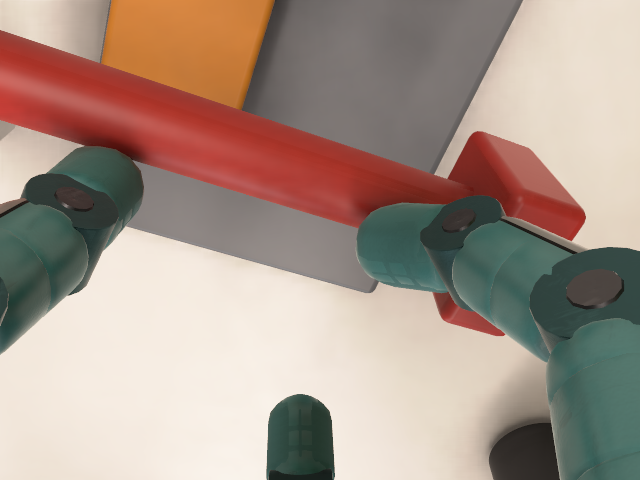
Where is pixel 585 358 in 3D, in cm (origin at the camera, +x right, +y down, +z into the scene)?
(3.3, 1.5, 7.2)

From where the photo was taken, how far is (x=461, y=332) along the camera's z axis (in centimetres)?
31.2

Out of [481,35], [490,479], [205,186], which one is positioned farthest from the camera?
[490,479]

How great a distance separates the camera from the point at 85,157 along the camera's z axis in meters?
0.12

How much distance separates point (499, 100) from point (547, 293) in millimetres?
178

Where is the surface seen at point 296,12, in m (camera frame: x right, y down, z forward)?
(-0.008, -0.081, 0.206)

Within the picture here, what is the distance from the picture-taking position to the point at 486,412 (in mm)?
346

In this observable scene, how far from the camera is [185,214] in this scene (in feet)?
0.81

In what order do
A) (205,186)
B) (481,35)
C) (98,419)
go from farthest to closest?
(98,419), (205,186), (481,35)

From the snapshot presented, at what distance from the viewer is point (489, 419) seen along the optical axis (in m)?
0.35

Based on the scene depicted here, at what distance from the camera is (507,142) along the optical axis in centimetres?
15.7

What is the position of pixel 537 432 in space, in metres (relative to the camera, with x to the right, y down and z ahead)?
(0.129, 0.114, 0.341)

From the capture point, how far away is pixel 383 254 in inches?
4.88

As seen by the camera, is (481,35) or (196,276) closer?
(481,35)

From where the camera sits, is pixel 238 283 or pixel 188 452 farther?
pixel 188 452

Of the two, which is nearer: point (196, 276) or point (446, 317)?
point (446, 317)

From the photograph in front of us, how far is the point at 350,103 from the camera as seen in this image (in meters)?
0.22

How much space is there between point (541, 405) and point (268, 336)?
17.0cm

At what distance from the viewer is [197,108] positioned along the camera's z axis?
0.13m

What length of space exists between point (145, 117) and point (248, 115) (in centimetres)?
2.3

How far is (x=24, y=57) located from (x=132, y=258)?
0.17 metres

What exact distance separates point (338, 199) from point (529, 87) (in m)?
0.14

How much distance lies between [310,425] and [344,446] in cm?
21.3
